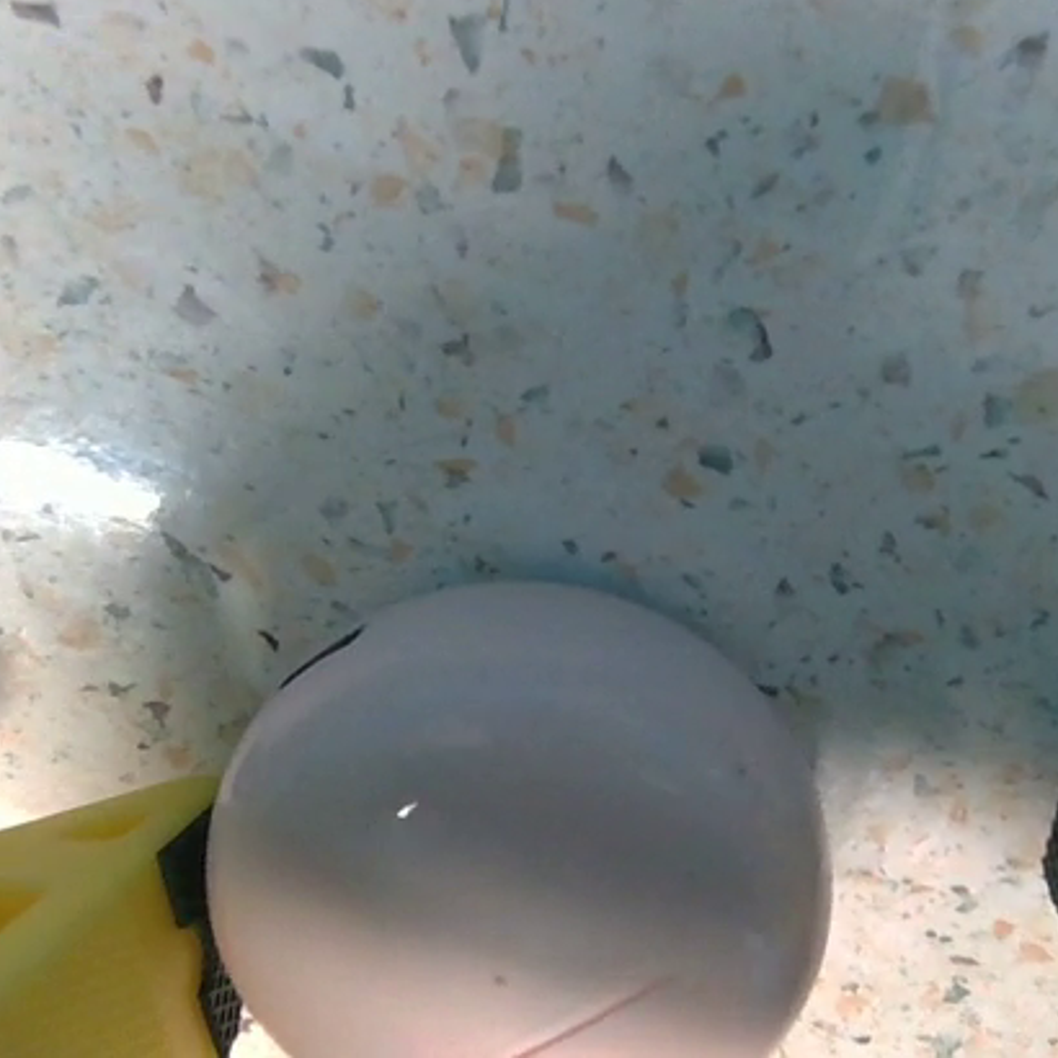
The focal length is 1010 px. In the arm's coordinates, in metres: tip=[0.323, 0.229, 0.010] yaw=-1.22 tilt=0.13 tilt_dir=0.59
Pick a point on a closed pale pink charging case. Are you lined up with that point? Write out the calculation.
Closed pale pink charging case: pixel (517, 827)
Going straight down, the gripper lands at: (663, 824)
Error right in the picture ≈ -0.009 m
Error up in the picture ≈ 0.015 m
Picture right, in the arm's axes = (cos(yaw), sin(yaw)) = (cos(-1.22), sin(-1.22)) = (0.344, -0.939)
Picture up, in the arm's axes = (-sin(yaw), cos(yaw)) = (0.939, 0.344)
Move = error right × picture right + error up × picture up = -0.009 × (0.344, -0.939) + 0.015 × (0.939, 0.344) = (0.011, 0.014) m
New position = tip + move = (0.323, 0.229) + (0.011, 0.014) = (0.334, 0.243) m
Length of the move = √(0.011² + 0.014²) = 0.018 m
Lined up (within 0.02 m)? 0.018 < 0.02, so yes
